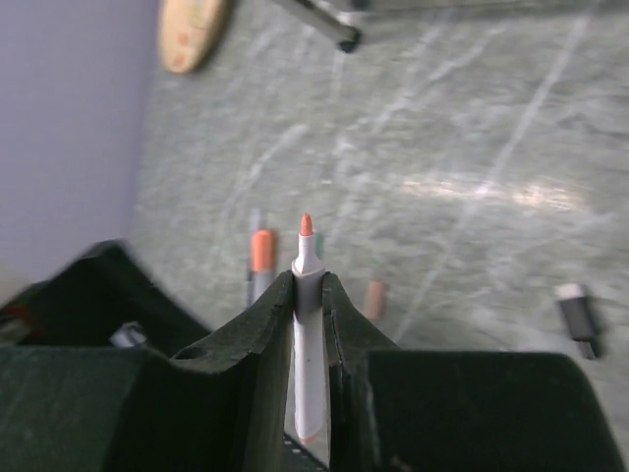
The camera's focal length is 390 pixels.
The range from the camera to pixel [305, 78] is 40cm.
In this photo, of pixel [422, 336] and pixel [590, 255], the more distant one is pixel [422, 336].
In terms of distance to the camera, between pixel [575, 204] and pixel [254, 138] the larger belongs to pixel [254, 138].
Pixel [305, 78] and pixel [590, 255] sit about 31cm from each other.
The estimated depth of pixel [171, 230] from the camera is 61cm.
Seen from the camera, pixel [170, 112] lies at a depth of 65cm.
